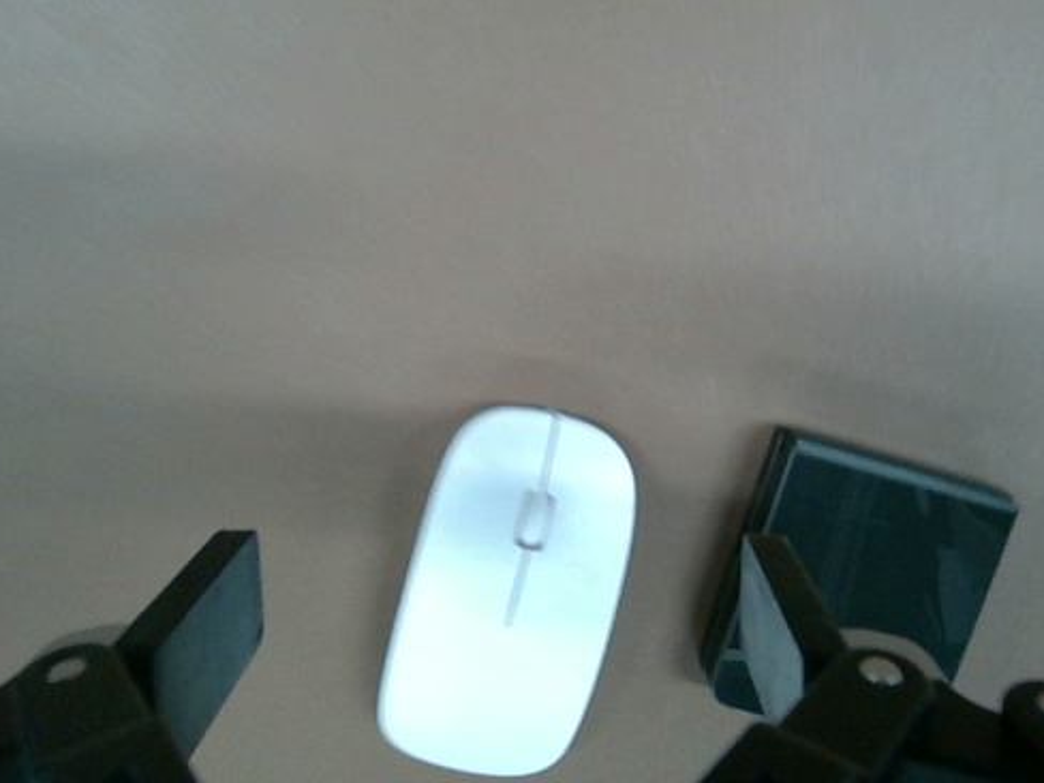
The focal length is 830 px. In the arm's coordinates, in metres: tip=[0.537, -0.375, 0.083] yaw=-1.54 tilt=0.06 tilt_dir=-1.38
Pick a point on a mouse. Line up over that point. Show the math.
Mouse: at (512, 591)
Where the gripper would land: (503, 495)
Gap right in the image: about 0.002 m
Gap up in the image: about -0.026 m
Image right, in the arm's axes = (cos(yaw), sin(yaw)) = (cos(-1.54), sin(-1.54)) = (0.031, -1.000)
Image up, in the arm's axes = (-sin(yaw), cos(yaw)) = (1.000, 0.031)
Move = gap right * image right + gap up * image up = 0.002 * (0.031, -1.000) + (-0.026) * (1.000, 0.031) = (-0.026, -0.003) m
New position = tip + move = (0.537, -0.375) + (-0.026, -0.003) = (0.511, -0.378) m
Distance to move = sqrt((-0.026)^2 + (-0.003)^2) = 0.026 m
Lined up already (within 0.02 m)? 0.026 >= 0.02, so no
